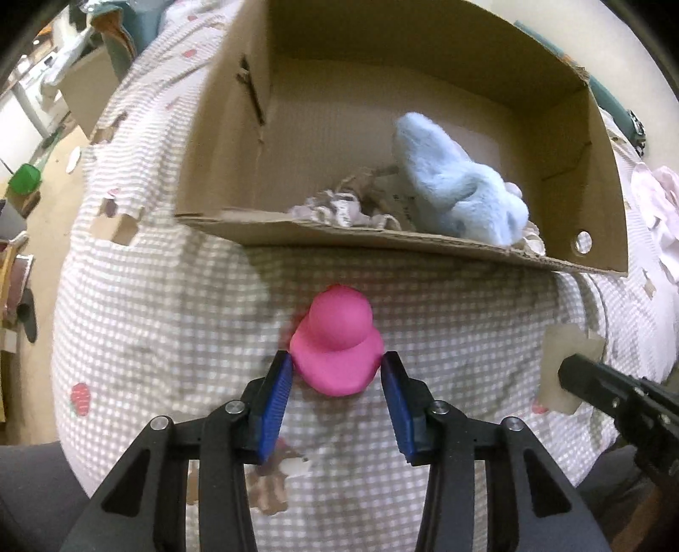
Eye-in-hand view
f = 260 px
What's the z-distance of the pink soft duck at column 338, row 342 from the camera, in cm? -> 10.5 cm
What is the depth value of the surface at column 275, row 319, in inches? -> 5.3 in
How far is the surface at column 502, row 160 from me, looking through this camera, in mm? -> 187 mm
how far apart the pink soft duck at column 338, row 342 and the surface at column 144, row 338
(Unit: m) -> 0.119 m
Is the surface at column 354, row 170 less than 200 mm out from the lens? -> yep
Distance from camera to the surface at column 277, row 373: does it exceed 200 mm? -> nope
